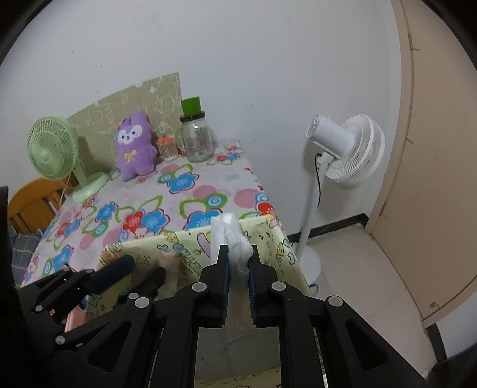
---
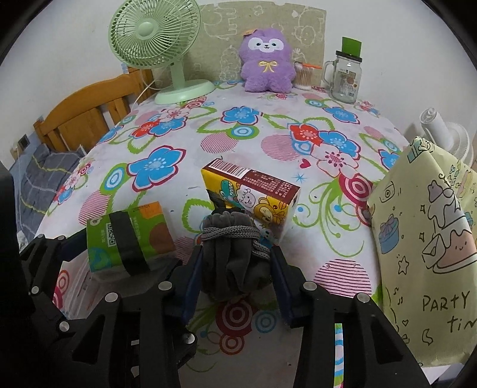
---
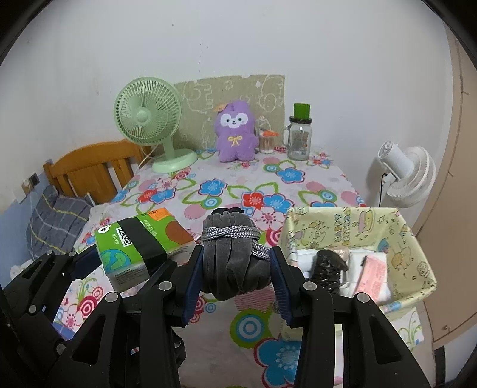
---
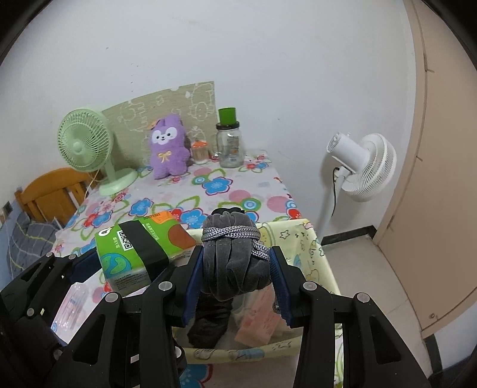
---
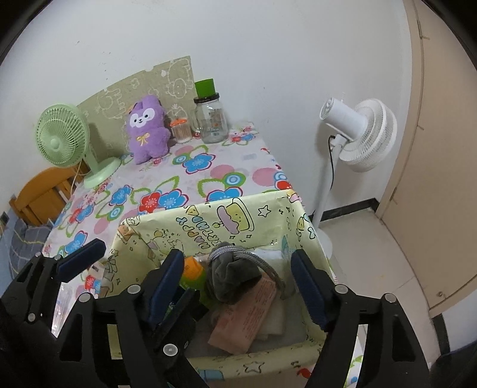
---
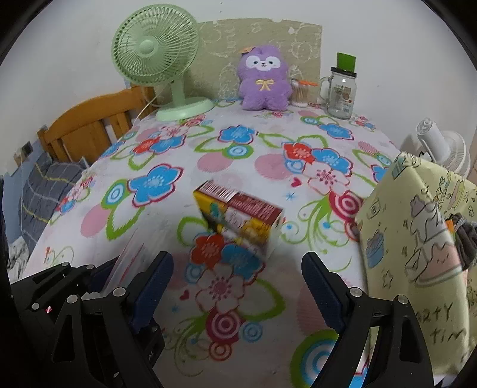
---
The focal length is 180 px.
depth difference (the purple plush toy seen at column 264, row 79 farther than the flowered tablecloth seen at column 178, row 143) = 5.6cm
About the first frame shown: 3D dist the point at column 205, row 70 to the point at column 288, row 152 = 44.4cm
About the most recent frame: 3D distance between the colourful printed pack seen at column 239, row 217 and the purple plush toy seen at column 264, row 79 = 40.6cm
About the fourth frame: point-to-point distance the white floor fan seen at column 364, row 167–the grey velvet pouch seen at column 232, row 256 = 65.5cm
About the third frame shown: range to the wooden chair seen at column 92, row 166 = 72.8cm
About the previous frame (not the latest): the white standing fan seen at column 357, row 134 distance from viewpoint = 48.0cm
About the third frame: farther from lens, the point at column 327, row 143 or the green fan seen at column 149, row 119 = the point at column 327, row 143
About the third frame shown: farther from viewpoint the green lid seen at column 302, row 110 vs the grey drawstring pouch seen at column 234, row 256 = the green lid
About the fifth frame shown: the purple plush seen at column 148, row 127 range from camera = 46.5cm
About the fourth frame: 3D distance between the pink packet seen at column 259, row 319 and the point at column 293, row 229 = 12.2cm
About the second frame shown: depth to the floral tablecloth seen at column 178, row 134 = 27.3cm
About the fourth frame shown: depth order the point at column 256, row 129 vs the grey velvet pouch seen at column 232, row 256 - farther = the point at column 256, row 129
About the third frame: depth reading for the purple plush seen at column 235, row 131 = 55.0cm
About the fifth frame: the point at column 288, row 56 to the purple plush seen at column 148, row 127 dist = 51.7cm
